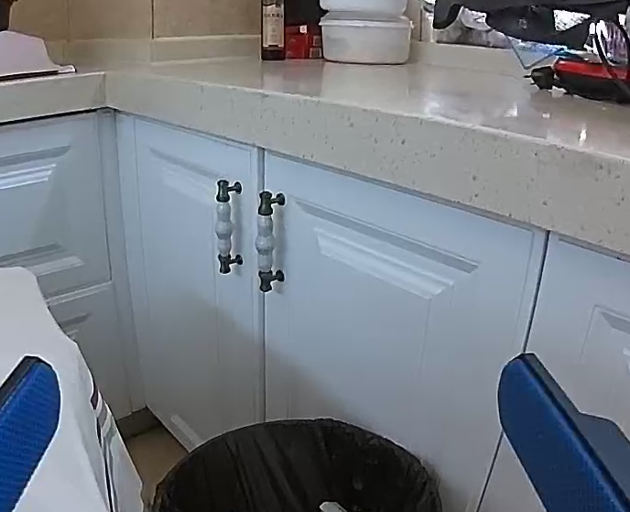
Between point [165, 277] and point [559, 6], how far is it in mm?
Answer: 808 millimetres
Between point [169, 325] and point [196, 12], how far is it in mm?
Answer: 587 millimetres
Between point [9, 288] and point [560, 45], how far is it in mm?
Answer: 890 millimetres
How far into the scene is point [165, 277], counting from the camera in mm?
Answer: 887 millimetres
